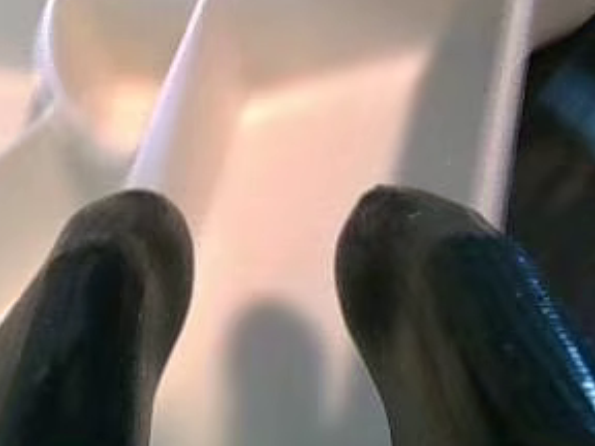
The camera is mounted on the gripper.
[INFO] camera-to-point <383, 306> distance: 8.8 cm.
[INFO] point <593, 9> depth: 15.9 cm.
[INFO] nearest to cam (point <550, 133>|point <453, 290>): Point <453, 290>.
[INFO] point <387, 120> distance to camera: 16.1 cm.
